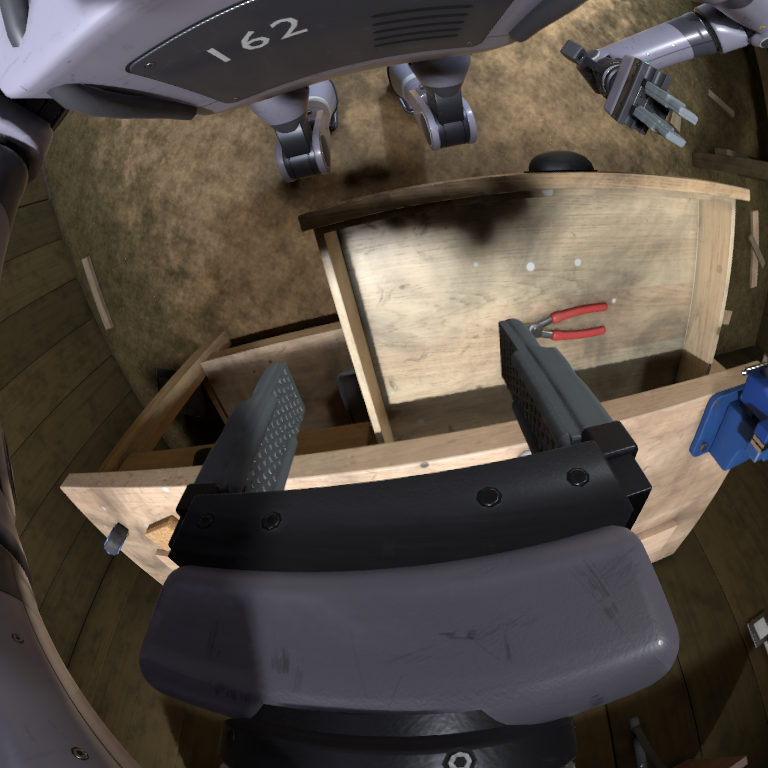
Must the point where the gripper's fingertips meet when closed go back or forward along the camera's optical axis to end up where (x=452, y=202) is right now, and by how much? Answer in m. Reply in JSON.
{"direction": "forward", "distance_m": 0.170}

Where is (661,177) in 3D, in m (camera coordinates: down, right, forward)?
(-0.240, 0.322, 0.255)

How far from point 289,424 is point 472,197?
0.308 meters

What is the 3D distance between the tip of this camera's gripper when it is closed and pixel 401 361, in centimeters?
36.9

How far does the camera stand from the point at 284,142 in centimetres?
55.8

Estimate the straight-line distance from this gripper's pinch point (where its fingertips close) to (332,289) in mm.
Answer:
256

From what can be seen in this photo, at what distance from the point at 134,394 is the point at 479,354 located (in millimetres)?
1718

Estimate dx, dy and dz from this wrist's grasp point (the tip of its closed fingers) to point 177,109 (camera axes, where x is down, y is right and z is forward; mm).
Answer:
(-202, -162, 16)

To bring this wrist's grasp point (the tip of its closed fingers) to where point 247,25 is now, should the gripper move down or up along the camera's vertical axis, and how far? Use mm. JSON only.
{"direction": "up", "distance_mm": 181}

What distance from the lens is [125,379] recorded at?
140.2 cm

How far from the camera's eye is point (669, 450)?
1.359 feet

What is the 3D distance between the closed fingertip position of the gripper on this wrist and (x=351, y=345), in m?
0.272

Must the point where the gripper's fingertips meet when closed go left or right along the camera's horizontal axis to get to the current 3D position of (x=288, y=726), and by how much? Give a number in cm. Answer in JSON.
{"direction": "left", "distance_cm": 1.8}

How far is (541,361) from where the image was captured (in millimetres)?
106

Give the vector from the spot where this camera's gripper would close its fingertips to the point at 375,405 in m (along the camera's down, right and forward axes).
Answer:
(0.038, -0.017, 0.331)

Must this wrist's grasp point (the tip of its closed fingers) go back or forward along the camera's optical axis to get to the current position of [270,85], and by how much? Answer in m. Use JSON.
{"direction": "forward", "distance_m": 0.044}

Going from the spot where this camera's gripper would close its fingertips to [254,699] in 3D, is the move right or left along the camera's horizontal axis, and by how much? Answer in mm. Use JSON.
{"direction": "left", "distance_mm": 24}

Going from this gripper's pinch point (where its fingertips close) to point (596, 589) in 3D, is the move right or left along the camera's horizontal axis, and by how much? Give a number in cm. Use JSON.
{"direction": "right", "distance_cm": 2.6}

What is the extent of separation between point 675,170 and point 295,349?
1632mm

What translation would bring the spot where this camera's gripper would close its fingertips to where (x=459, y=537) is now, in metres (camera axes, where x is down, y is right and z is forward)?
(0.033, 0.008, -0.100)
